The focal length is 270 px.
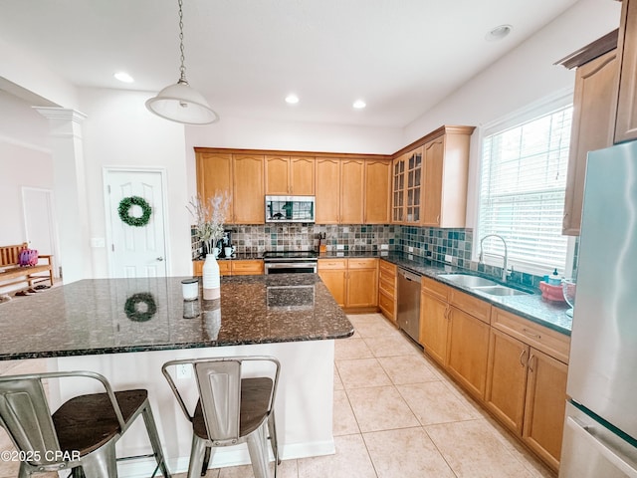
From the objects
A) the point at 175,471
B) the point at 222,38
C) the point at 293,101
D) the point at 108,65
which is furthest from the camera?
the point at 293,101

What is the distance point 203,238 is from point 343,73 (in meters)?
2.23

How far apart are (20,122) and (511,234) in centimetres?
713

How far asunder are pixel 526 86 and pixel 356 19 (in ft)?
4.99

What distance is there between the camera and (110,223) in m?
3.27

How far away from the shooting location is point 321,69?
2656 millimetres

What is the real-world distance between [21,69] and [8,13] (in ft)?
2.09

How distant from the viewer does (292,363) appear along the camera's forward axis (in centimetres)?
155

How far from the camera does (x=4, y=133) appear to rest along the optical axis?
452cm

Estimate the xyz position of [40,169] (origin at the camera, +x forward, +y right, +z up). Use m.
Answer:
(5.90, -6.17, 1.53)

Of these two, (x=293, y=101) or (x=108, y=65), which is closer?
(x=108, y=65)

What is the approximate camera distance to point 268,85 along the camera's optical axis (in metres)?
3.00

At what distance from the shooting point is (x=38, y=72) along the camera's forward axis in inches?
102

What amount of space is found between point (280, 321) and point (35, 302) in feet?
5.21

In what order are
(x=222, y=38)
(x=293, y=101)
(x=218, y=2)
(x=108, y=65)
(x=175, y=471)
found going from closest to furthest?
1. (x=175, y=471)
2. (x=218, y=2)
3. (x=222, y=38)
4. (x=108, y=65)
5. (x=293, y=101)

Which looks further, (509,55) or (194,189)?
(194,189)

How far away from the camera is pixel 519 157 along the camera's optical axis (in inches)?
93.7

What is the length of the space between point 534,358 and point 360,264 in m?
2.53

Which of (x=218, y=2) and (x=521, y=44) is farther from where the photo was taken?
(x=521, y=44)

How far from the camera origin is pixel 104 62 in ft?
8.52

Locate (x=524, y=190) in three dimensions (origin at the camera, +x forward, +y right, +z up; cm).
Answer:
(234, 181, 42)

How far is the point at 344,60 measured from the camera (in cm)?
250

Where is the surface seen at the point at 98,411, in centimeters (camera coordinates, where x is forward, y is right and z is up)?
(118, -97, -76)
